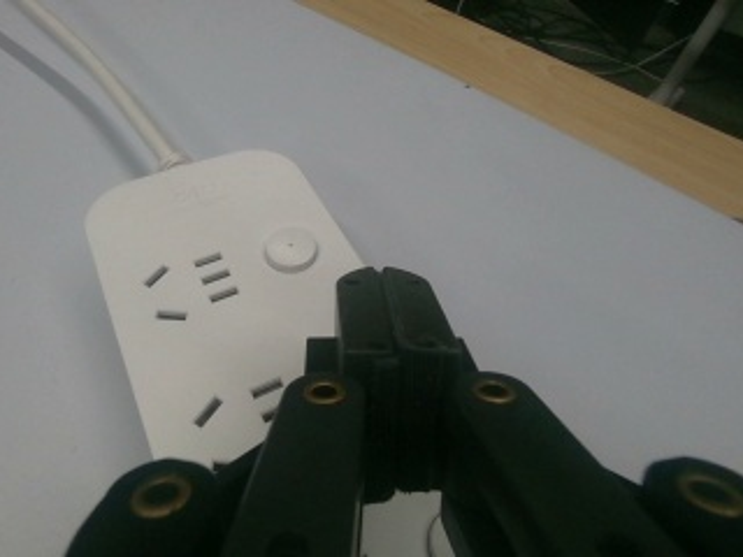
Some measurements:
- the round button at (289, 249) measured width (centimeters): 1.4
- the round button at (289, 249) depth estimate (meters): 0.139
